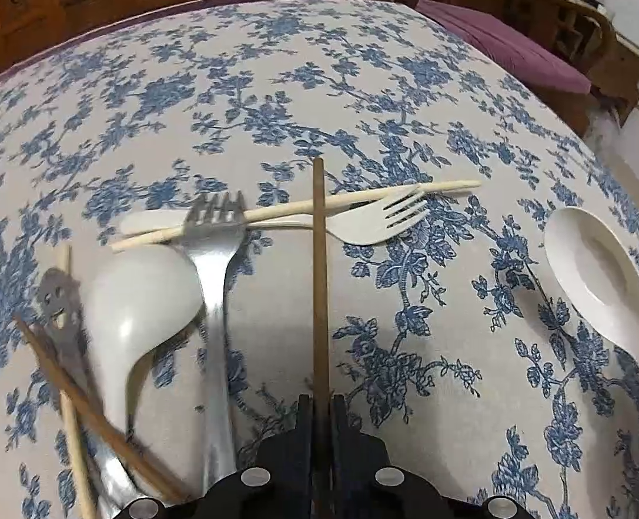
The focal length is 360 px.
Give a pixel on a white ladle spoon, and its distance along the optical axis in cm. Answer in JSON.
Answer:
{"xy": [134, 305], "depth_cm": 12.4}

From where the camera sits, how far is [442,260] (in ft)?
0.560

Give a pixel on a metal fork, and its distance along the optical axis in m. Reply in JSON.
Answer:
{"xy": [216, 293], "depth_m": 0.143}

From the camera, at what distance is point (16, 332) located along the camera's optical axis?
0.131 m

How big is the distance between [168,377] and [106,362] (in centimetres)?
2.6

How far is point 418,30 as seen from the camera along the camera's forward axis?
394 millimetres

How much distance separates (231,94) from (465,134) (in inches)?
6.82

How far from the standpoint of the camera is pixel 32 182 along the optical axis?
0.192m

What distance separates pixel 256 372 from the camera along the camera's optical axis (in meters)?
0.132

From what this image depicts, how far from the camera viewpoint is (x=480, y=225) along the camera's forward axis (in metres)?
0.187

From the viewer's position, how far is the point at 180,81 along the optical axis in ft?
0.868

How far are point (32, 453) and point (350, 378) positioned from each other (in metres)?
0.143

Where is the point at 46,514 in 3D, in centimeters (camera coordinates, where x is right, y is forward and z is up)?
(-11.2, 8.6, -9.6)

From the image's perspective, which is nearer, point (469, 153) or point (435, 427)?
point (435, 427)

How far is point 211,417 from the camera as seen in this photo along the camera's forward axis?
119 millimetres

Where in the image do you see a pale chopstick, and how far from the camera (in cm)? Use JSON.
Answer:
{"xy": [298, 208], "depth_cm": 17.4}

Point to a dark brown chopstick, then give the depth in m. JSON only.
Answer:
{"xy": [319, 281], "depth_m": 0.155}

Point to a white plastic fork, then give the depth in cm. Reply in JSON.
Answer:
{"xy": [369, 220], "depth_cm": 17.4}

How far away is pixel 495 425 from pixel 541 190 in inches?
6.76

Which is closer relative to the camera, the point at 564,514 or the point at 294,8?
the point at 564,514

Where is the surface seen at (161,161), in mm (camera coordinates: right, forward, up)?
(-95, 200, 62)

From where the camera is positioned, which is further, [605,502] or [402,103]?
[402,103]
